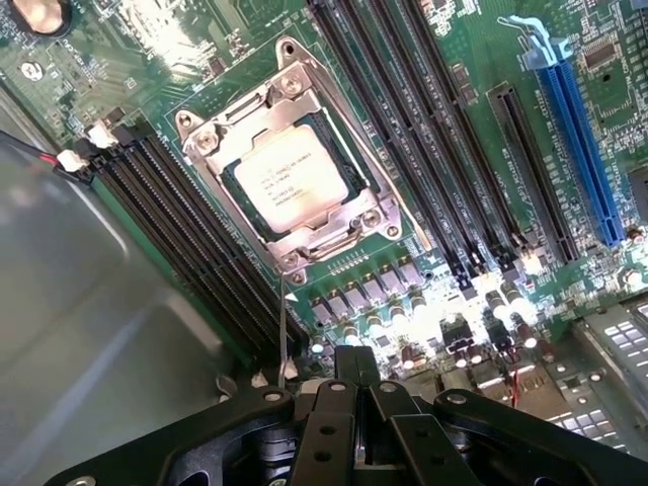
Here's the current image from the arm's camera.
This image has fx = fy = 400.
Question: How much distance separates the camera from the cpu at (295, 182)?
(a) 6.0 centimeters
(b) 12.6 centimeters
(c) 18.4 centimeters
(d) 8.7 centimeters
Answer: c

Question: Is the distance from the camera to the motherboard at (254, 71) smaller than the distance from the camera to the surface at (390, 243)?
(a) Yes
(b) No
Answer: a

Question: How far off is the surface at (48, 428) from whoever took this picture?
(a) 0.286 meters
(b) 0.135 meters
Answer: b

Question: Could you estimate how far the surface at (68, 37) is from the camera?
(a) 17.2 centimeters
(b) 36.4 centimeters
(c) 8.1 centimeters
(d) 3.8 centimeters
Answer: a

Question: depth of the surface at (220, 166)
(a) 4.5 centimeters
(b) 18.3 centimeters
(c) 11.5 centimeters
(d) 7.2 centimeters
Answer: b

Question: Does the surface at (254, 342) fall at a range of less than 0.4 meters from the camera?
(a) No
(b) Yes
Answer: b

